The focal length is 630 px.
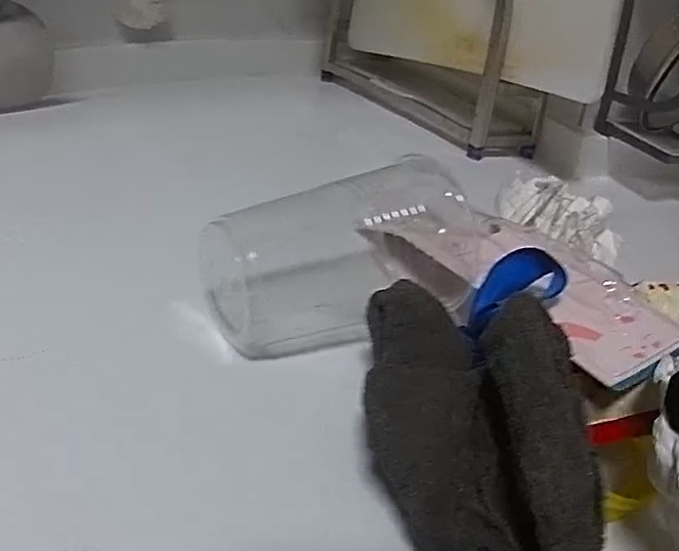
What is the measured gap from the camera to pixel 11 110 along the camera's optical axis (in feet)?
1.47

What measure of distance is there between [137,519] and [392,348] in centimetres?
9.3

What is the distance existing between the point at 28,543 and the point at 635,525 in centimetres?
20.3

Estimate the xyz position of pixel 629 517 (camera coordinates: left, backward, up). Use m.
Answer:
(-0.111, -0.201, -0.081)

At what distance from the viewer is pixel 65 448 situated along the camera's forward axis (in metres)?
0.18

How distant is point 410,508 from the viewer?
0.547 feet

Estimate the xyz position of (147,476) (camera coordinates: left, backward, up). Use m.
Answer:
(0.057, -0.176, -0.061)

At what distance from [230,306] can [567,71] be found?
327 millimetres

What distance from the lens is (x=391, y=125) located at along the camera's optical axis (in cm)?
53.2

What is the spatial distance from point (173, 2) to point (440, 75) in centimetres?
24.9

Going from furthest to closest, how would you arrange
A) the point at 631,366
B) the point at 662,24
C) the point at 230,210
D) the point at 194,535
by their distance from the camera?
the point at 662,24
the point at 230,210
the point at 631,366
the point at 194,535

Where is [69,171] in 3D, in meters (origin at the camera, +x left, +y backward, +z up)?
(0.162, -0.357, 0.068)

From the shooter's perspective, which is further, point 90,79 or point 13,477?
point 90,79

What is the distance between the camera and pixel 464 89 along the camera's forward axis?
0.54 metres

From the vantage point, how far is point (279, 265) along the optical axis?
219mm

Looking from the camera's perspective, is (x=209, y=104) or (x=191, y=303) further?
(x=209, y=104)

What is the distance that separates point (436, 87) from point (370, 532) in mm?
453

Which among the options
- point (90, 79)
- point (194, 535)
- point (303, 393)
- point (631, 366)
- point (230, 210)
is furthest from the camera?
point (90, 79)

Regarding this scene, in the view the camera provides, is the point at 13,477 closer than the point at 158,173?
Yes

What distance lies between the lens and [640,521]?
20.0 centimetres

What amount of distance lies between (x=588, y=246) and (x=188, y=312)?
0.741ft

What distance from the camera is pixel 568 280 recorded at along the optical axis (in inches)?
9.15

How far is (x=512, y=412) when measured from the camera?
16.5 cm
